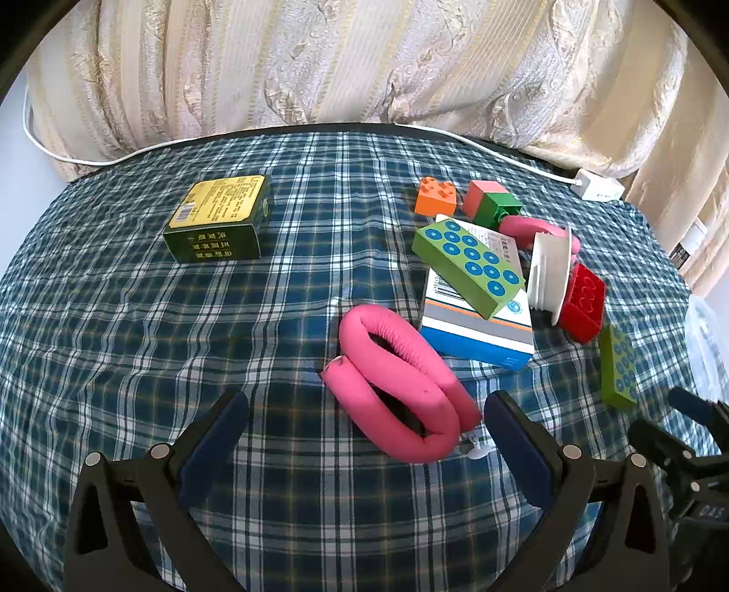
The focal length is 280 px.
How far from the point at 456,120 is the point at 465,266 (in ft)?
1.150

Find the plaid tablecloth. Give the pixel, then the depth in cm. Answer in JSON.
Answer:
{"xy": [136, 342], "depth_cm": 12.6}

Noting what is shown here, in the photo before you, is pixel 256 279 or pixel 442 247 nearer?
pixel 442 247

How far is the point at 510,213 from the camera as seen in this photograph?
0.667 ft

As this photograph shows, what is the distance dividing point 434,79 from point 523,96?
0.410 ft

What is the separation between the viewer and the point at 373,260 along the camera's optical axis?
179 millimetres

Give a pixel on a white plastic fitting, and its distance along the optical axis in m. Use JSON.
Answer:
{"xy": [551, 273], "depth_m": 0.133}

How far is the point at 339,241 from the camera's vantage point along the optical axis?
0.189 metres

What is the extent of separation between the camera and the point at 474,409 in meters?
0.113

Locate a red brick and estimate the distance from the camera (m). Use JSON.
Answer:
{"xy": [585, 300], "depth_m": 0.151}

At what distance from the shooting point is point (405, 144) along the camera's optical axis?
32.2cm

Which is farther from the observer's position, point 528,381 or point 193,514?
point 528,381

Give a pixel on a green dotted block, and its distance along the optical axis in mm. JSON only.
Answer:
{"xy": [469, 269], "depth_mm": 133}

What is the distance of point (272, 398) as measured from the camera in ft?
0.390

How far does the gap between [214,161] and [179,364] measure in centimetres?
26.3

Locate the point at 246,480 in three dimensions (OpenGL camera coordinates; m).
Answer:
(-0.051, -0.074, -0.096)

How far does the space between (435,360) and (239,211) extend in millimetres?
143

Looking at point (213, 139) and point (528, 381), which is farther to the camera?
point (213, 139)

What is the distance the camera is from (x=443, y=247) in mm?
141

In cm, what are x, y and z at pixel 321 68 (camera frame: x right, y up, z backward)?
(-5.9, 32.5, -27.4)

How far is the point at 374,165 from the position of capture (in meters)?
0.265

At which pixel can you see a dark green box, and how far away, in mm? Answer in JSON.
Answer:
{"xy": [218, 218], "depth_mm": 150}
